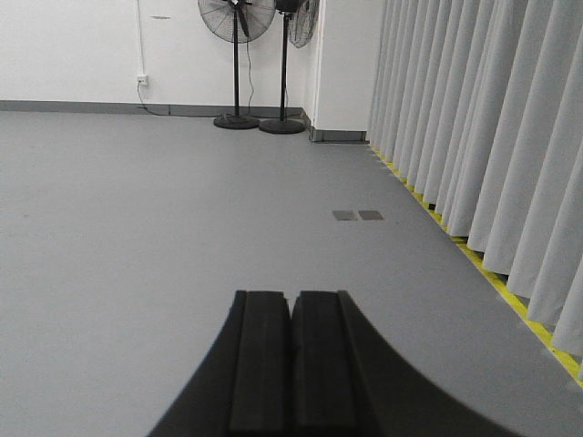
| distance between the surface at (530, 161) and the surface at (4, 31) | 4.00 m |
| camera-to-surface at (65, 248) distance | 1.92 m |
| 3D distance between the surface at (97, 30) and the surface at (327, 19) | 1.95 m |
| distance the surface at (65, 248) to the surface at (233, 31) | 2.42 m |
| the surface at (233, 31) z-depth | 3.70 m |
